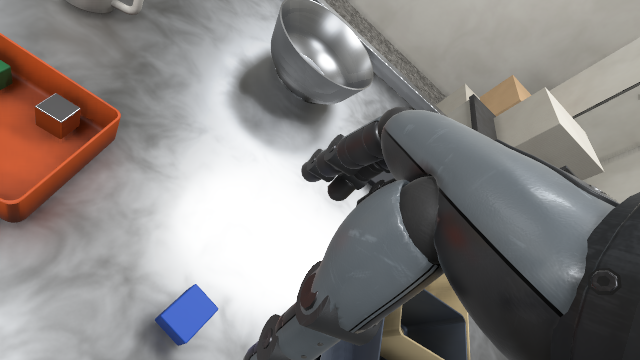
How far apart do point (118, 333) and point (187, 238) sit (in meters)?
0.116

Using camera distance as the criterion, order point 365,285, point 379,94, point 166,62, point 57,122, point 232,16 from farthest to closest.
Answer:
point 379,94 → point 232,16 → point 166,62 → point 57,122 → point 365,285

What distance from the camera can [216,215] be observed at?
1.391 feet

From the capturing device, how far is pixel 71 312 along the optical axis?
11.69 inches

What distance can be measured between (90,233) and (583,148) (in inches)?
73.50

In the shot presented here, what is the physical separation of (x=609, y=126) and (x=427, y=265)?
2.972 m

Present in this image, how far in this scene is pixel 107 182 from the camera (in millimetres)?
364

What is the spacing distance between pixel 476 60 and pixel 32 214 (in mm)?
3759

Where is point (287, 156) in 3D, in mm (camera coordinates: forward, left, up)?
(548, 56, 40)

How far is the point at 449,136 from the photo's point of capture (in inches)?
3.68

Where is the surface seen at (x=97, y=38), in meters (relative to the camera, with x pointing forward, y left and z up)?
(0.438, 0.305, 0.194)

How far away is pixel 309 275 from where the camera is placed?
116mm

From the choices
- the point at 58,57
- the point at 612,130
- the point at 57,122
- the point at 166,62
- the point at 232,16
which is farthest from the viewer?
the point at 612,130

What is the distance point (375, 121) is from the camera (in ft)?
0.470

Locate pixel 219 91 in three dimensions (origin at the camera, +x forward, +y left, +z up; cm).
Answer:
(52.4, 16.5, 14.5)

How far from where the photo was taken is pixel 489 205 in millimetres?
66

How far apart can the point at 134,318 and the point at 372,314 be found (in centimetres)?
32.0

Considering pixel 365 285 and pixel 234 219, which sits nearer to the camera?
pixel 365 285

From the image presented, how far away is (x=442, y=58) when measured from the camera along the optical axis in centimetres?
337.7

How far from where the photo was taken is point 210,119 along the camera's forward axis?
488mm

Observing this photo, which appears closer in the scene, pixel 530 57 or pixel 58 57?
pixel 58 57

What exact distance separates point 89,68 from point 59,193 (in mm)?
179

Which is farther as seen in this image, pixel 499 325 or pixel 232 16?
pixel 232 16
